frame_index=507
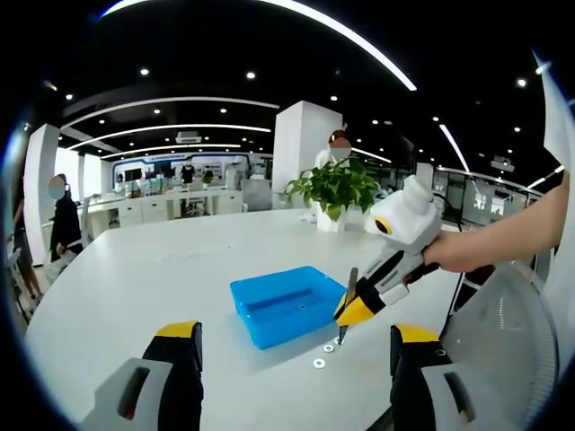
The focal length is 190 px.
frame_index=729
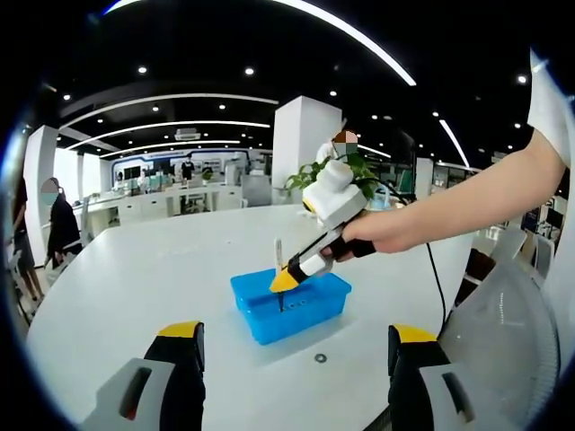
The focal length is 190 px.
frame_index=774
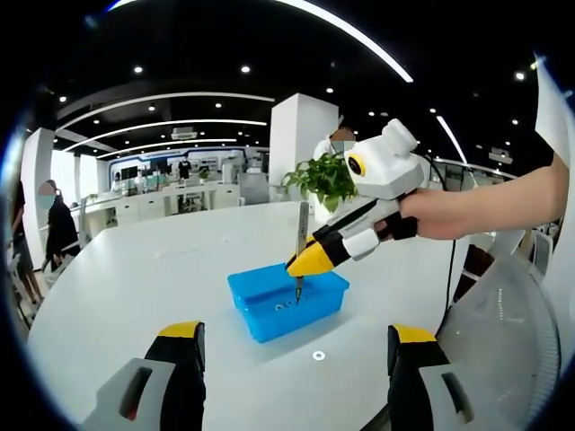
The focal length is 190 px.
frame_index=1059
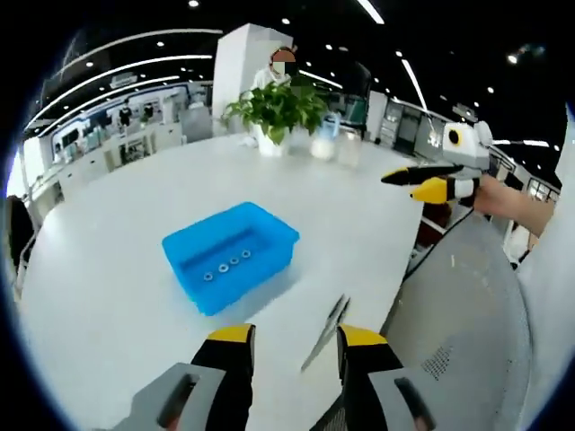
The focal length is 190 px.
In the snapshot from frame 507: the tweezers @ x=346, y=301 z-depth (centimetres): 23.4
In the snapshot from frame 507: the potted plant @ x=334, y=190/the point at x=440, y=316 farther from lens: potted plant @ x=334, y=190
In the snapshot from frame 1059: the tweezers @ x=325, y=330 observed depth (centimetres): 21.3
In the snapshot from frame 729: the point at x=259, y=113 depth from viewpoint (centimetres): 369.1
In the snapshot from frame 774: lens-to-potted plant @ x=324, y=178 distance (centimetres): 72.4
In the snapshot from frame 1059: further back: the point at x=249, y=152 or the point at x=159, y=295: point at x=249, y=152
